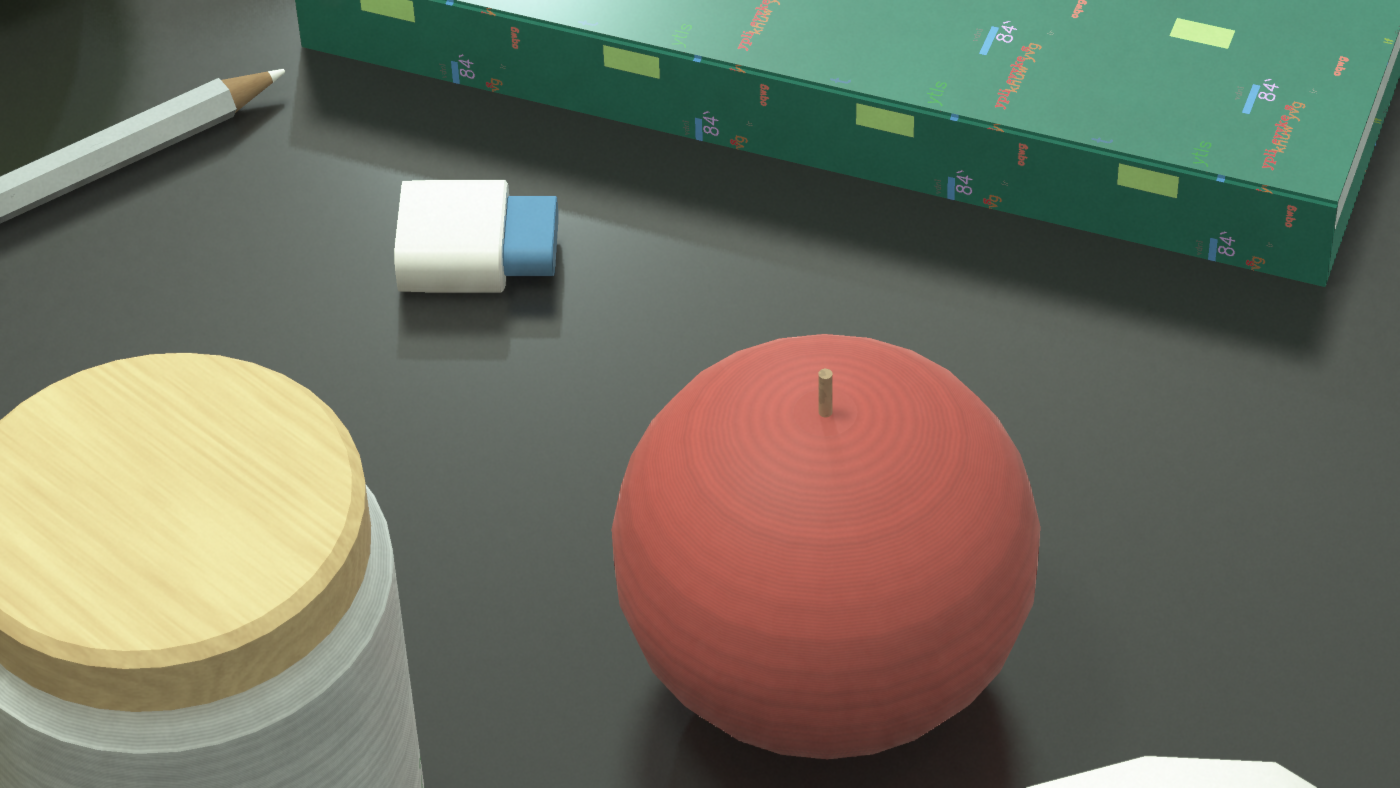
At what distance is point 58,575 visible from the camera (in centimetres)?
59.5

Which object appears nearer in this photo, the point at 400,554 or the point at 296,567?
the point at 296,567

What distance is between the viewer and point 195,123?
2.713 feet

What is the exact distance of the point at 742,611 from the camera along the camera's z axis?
2.176ft

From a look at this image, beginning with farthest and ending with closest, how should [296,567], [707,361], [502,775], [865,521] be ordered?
[707,361] > [502,775] > [865,521] > [296,567]

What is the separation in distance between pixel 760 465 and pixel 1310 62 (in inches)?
7.94

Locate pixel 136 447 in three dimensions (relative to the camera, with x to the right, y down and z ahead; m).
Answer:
(-0.093, 0.009, 0.614)

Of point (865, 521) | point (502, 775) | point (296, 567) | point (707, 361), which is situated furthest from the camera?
point (707, 361)

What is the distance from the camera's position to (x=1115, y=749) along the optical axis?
710mm

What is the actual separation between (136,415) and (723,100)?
0.756 feet

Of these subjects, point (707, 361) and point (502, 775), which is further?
point (707, 361)

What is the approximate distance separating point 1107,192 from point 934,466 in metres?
0.145

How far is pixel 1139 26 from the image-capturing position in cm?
81.2

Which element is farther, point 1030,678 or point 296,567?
point 1030,678

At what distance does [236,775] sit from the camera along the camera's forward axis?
60.4cm

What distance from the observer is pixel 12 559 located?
598mm

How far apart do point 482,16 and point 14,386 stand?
0.436 ft

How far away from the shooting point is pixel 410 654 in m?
0.730

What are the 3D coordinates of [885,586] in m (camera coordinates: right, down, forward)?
(0.033, 0.034, 0.660)

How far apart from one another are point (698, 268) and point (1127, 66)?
0.102 m

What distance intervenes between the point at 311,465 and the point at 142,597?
3.7 cm

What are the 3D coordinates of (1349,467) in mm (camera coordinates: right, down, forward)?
(132, 15, 757)

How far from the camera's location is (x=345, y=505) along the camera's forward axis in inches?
23.78
